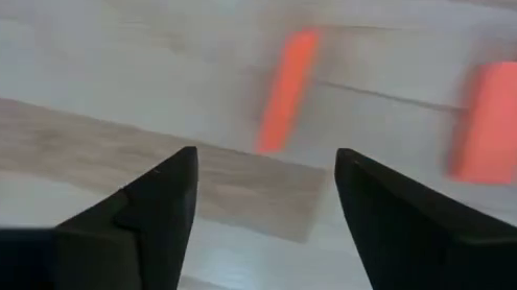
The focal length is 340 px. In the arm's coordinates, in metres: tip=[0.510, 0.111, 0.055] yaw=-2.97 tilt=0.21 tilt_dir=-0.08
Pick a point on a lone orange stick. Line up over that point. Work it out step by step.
Lone orange stick: pixel (287, 89)
Spot straight below the gripper: (281, 107)
Error right in the image ≈ 0.003 m
Error up in the image ≈ 0.009 m
Image right, in the arm's axes = (cos(yaw), sin(yaw)) = (cos(-2.97), sin(-2.97)) = (-0.985, -0.171)
Image up, in the arm's axes = (-sin(yaw), cos(yaw)) = (0.171, -0.985)
Move = error right × image right + error up × image up = 0.003 × (-0.985, -0.171) + 0.009 × (0.171, -0.985) = (-0.001, -0.009) m
Target = tip + move = (0.510, 0.111) + (-0.001, -0.009) = (0.509, 0.102) m
Distance to move = √((-0.001)² + (-0.009)²) = 0.009 m
Lined up to begin with (within 0.02 m)? 0.009 < 0.02, so yes
